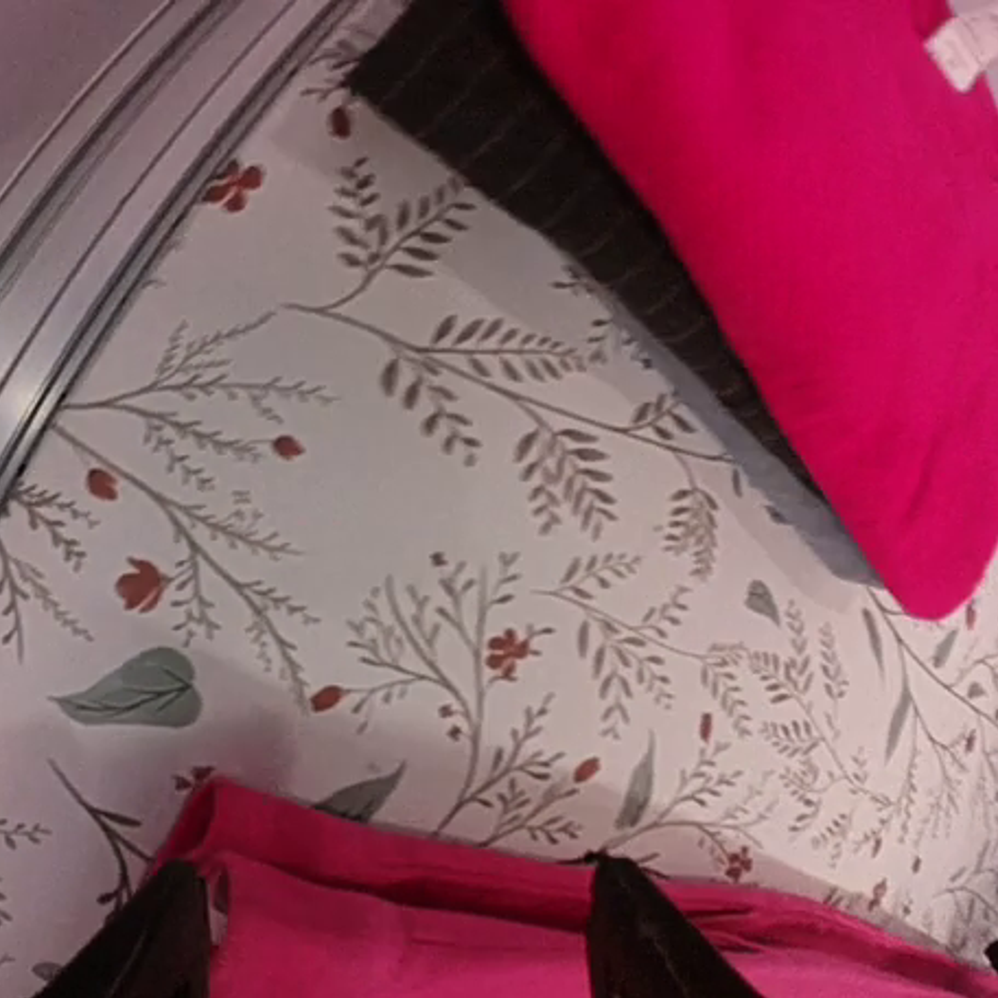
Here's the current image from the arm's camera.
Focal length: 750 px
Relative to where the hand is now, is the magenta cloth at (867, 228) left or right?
right
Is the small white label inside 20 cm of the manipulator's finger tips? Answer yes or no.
no
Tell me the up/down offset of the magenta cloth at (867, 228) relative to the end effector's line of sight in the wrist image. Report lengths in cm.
up by 8.7 cm
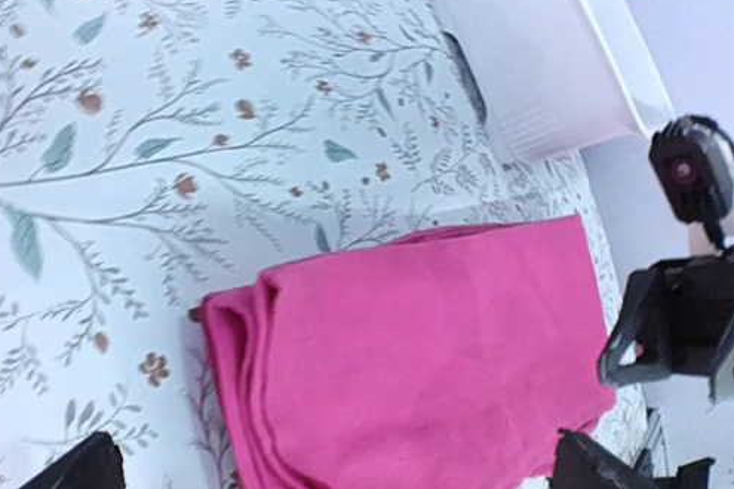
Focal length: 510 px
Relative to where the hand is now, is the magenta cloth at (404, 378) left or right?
right
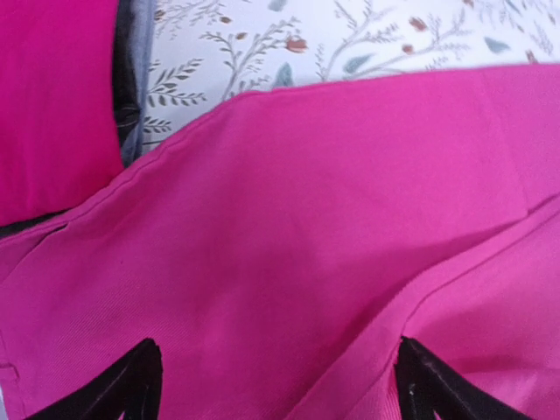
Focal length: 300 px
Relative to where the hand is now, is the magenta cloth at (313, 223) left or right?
right
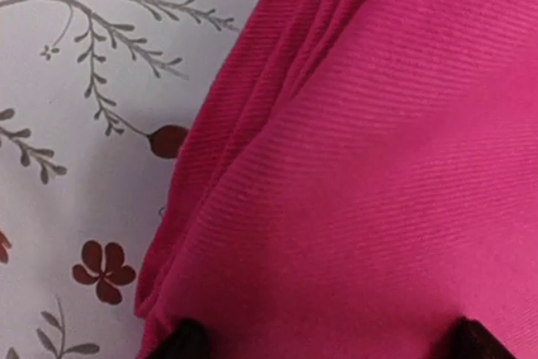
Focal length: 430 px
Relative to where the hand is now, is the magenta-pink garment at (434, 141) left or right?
right
